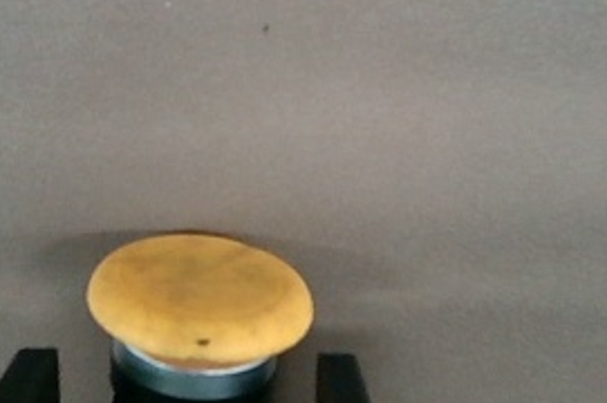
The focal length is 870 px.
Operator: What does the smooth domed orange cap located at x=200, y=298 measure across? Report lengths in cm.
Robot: The smooth domed orange cap located at x=200, y=298: about 3.8 cm.
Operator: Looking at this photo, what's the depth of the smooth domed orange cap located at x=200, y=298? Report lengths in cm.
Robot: The smooth domed orange cap located at x=200, y=298 sits about 14.7 cm away.
